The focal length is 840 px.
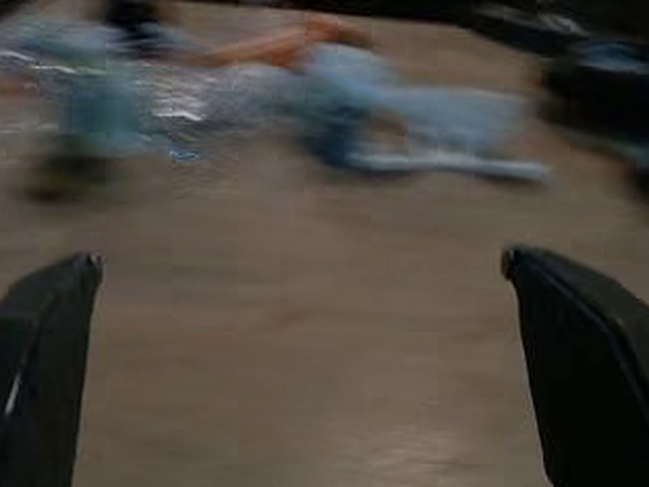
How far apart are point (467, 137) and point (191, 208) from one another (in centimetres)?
17.5

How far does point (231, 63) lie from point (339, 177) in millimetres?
127

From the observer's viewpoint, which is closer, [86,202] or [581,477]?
[581,477]

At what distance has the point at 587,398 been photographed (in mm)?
92

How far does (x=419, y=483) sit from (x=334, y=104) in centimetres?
30.0

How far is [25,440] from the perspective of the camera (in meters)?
0.08

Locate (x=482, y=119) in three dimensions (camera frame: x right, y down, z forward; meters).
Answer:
(0.093, -0.075, 0.511)

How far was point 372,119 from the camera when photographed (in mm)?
515

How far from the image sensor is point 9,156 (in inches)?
18.53

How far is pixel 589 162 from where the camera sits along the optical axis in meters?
0.51

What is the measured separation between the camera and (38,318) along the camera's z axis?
88 millimetres

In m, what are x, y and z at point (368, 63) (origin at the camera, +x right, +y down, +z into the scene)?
(0.028, -0.118, 0.547)

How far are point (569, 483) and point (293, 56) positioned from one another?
1.654 ft

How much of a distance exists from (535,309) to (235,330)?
0.24 meters

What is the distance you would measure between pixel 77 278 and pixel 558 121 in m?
0.50

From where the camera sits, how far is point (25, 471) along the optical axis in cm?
7.9

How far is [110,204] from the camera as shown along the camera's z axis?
1.407 ft

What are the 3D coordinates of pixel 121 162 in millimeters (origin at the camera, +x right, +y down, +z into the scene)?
(-104, -41, 425)

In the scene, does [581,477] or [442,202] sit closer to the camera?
[581,477]

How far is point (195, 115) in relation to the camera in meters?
0.46
